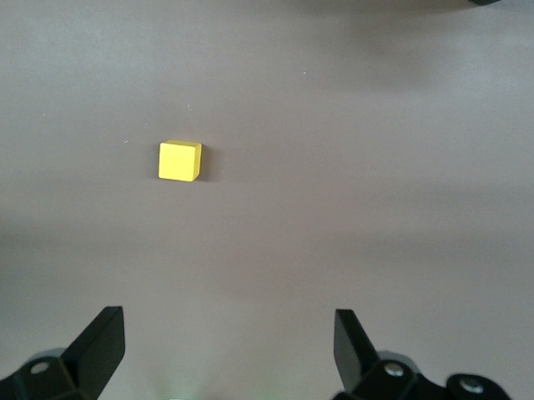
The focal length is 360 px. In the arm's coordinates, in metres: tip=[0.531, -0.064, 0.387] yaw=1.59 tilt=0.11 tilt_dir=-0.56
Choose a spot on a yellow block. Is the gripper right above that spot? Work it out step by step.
Yellow block: pixel (178, 156)
Going straight down, the gripper lands at: (262, 173)
Error right in the image ≈ -0.112 m
Error up in the image ≈ 0.033 m
Image right, in the arm's axes = (cos(yaw), sin(yaw)) = (cos(1.59), sin(1.59)) = (-0.019, 1.000)
Image up, in the arm's axes = (-sin(yaw), cos(yaw)) = (-1.000, -0.019)
Move = error right × image right + error up × image up = -0.112 × (-0.019, 1.000) + 0.033 × (-1.000, -0.019) = (-0.031, -0.113) m
New position = tip + move = (0.531, -0.064) + (-0.031, -0.113) = (0.500, -0.177) m
Length of the move = √((-0.031)² + (-0.113)²) = 0.117 m
Lined up (within 0.02 m)? 0.117 ≥ 0.02, so no
